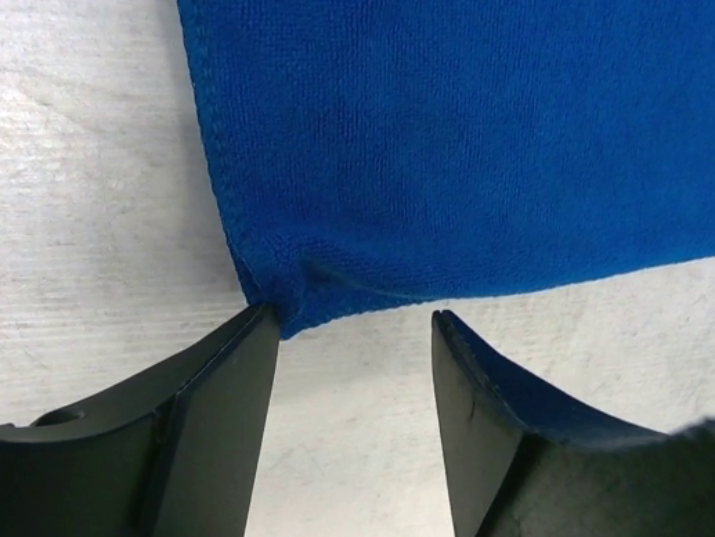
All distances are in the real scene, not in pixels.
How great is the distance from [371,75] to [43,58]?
76 mm

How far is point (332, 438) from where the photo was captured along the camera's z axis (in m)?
0.214

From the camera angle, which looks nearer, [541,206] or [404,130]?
[404,130]

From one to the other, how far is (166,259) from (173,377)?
0.227 feet

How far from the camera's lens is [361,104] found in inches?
5.58

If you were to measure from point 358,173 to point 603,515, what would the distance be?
0.118m

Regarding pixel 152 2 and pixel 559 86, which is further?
pixel 559 86

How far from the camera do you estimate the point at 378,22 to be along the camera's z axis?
13.1 centimetres

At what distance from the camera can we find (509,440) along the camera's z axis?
6.5cm

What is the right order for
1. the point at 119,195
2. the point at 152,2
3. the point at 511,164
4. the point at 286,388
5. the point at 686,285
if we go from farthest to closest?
the point at 686,285 > the point at 286,388 > the point at 511,164 > the point at 119,195 > the point at 152,2

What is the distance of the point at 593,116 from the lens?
161 millimetres

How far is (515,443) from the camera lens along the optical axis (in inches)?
2.44

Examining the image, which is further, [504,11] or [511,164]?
[511,164]

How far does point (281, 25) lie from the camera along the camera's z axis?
0.126 m

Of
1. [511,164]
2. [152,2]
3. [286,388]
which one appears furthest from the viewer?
[286,388]

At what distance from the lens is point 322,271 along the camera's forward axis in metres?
0.162

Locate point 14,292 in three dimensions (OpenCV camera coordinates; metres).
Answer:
(-0.092, 0.006, 0.148)

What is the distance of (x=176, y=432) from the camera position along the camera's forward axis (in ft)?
0.253

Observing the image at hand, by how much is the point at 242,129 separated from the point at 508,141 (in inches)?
3.02

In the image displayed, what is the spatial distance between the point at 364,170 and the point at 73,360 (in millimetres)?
103

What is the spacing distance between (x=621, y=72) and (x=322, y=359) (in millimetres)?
131

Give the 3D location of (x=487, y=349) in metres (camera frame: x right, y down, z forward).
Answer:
(0.026, 0.016, 0.108)

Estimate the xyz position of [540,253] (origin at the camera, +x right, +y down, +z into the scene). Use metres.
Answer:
(0.063, -0.005, 0.186)
